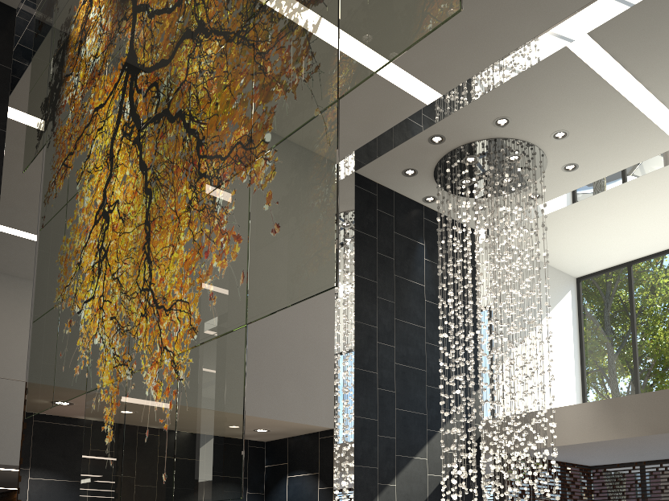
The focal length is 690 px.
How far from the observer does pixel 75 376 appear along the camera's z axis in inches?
133

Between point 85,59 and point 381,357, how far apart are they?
16.1ft

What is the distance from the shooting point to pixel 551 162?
8.57 meters

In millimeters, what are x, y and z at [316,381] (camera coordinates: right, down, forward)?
(-192, 1375, 7391)

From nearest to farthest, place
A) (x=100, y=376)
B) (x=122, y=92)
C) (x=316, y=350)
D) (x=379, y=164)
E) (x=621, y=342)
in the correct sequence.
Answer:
1. (x=100, y=376)
2. (x=122, y=92)
3. (x=316, y=350)
4. (x=379, y=164)
5. (x=621, y=342)

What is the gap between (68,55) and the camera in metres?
4.50

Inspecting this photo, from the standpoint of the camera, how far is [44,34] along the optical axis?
5034 mm

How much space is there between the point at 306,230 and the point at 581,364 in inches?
394

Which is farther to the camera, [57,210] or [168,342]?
[57,210]

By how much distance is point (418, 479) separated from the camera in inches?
313

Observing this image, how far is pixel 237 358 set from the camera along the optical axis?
2.27m

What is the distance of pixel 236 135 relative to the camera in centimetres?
264

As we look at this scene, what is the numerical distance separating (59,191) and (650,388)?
8.96 meters

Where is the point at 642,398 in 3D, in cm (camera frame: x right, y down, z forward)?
(356, 166, 783)

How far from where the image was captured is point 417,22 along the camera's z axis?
6.56 feet

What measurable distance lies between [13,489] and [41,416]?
163 centimetres

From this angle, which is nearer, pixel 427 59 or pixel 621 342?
pixel 427 59

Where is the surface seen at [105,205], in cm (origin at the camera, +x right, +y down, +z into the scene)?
(-110, -20, 352)

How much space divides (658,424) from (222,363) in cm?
679

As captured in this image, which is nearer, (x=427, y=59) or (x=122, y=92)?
(x=122, y=92)

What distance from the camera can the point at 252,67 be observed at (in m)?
2.66

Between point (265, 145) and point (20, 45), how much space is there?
190 inches

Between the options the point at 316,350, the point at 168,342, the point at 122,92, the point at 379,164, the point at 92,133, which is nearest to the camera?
the point at 168,342
